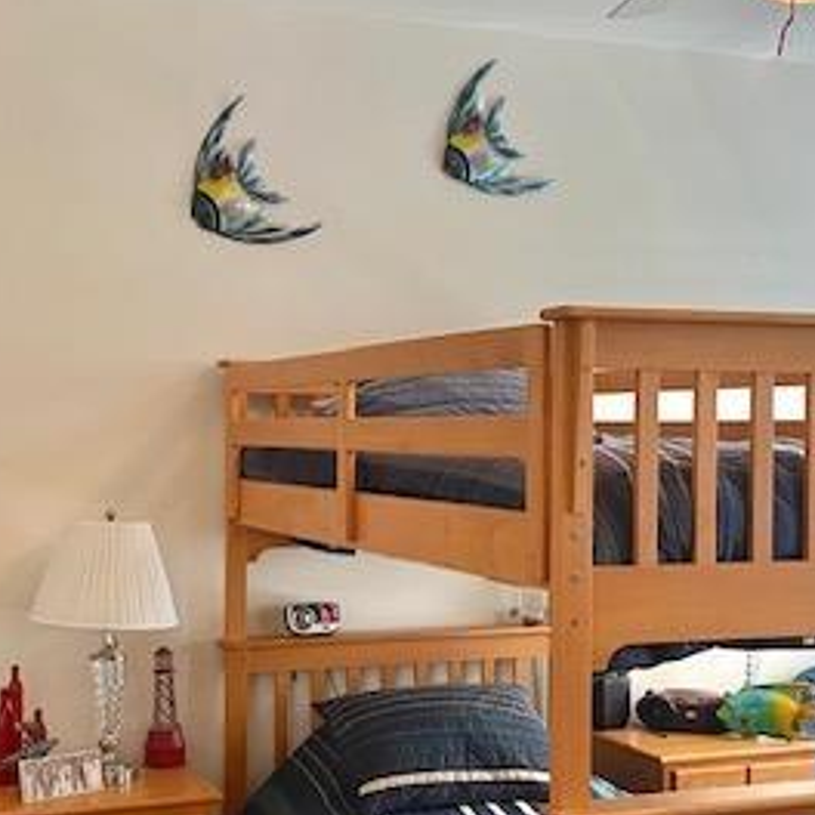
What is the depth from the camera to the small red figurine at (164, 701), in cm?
396.1
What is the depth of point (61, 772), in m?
3.697
